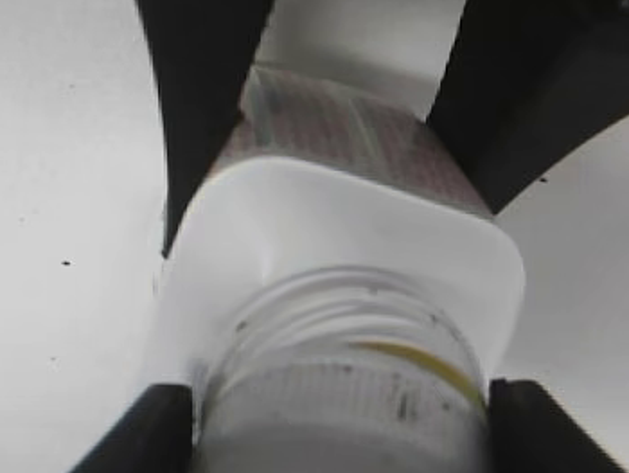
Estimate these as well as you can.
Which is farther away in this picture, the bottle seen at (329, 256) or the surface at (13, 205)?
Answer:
The surface at (13, 205)
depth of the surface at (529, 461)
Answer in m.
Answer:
0.096 m
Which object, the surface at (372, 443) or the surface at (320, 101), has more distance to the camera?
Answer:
The surface at (320, 101)
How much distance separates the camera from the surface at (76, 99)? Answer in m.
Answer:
0.212 m
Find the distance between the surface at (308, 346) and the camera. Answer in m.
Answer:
0.105 m
